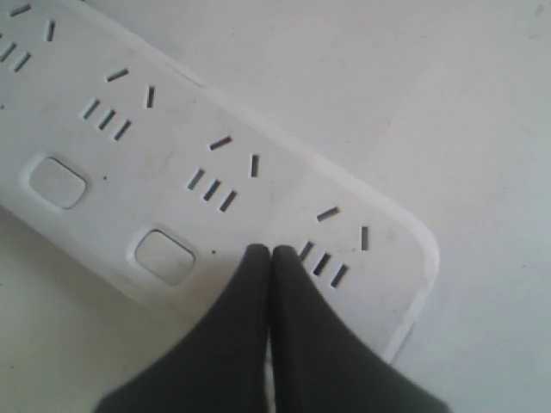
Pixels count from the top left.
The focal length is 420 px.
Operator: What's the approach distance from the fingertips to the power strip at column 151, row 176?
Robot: 3 cm
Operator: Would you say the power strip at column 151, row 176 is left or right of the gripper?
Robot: left
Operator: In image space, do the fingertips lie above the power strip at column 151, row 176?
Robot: no
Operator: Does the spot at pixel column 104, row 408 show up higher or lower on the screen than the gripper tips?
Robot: lower
